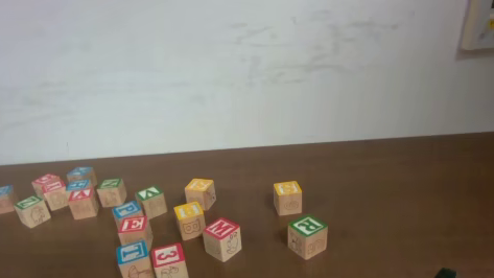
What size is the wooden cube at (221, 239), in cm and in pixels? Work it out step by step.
Real size ≈ 4.6 cm
Opposite edges: (220, 218), (224, 261)
Size in the image = √((224 − 220)² + (261 − 218)²) = 43 px
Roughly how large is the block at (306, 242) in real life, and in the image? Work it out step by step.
Real size ≈ 4.5 cm
Opposite edges: (305, 258), (309, 215)
Size in the image = √((309 − 305)² + (258 − 215)²) = 43 px
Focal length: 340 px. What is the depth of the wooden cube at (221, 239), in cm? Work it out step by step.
Distance from the camera = focal length × real size ÷ size in the image = 340 × 4.6 ÷ 43 = 36.4 cm
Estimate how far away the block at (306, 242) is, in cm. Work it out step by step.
Distance from the camera = focal length × real size ÷ size in the image = 340 × 4.5 ÷ 43 = 35.6 cm
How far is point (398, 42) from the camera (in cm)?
52.2
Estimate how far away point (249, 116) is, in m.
0.597
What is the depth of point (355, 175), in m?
0.504
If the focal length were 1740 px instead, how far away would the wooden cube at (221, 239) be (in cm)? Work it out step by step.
Distance from the camera = focal length × real size ÷ size in the image = 1740 × 4.6 ÷ 43 = 186.1 cm
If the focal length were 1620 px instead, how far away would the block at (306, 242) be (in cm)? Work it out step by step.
Distance from the camera = focal length × real size ÷ size in the image = 1620 × 4.5 ÷ 43 = 169.5 cm
